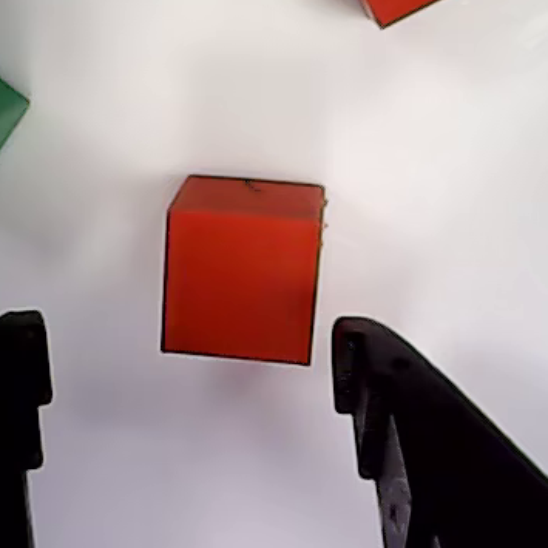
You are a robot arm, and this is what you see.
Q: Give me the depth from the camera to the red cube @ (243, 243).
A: Approximately 11.4 cm.
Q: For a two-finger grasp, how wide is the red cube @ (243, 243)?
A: Approximately 2.0 cm.
